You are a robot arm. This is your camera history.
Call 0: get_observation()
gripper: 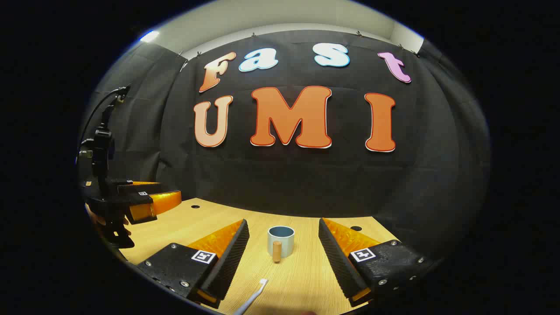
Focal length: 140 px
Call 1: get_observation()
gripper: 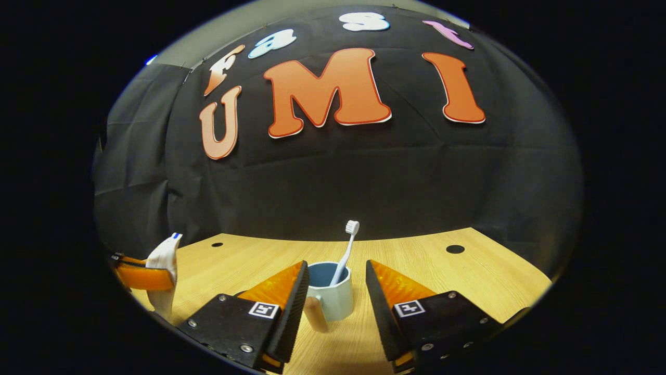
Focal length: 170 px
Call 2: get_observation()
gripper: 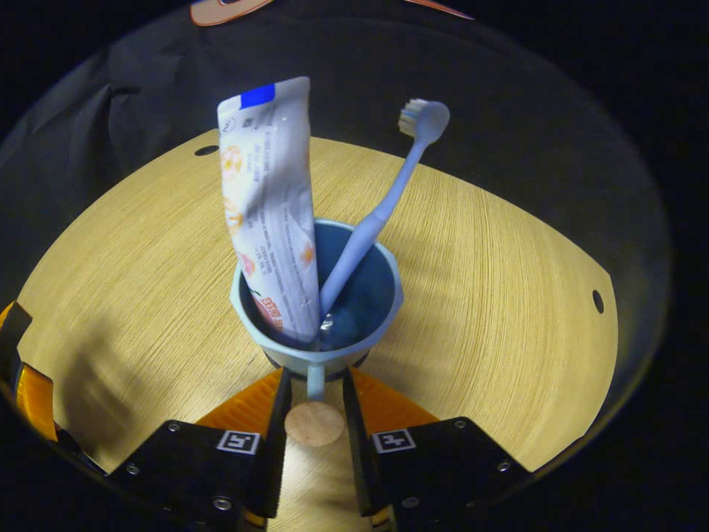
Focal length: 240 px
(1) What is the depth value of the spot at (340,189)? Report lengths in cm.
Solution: I'd estimate 38.7 cm.
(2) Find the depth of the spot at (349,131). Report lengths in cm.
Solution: It's 43.6 cm away.
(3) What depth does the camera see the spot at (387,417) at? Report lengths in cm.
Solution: About 8.3 cm.
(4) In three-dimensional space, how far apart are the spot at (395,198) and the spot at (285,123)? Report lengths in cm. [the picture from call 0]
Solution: That's roughly 75.5 cm.
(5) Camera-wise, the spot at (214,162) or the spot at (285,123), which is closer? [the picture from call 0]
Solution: The closer one is the spot at (285,123).
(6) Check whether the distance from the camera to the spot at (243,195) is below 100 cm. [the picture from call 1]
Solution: Yep
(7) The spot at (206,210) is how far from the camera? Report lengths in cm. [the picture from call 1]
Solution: About 68.9 cm from the camera.
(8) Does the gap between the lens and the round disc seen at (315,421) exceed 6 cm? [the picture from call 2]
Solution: Yep
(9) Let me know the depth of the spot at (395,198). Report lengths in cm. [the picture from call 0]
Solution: Roughly 55.8 cm.
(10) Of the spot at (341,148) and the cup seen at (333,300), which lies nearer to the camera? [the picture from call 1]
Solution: That would be the cup seen at (333,300).
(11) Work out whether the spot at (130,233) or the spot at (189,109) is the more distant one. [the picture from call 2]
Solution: The spot at (189,109), it's more distant.
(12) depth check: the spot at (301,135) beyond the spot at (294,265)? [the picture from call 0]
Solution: Yep
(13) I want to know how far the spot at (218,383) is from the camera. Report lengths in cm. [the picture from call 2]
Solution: The spot at (218,383) sits about 18.1 cm away.
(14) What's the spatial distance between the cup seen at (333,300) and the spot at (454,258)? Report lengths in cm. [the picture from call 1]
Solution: Best guess: 32.6 cm.
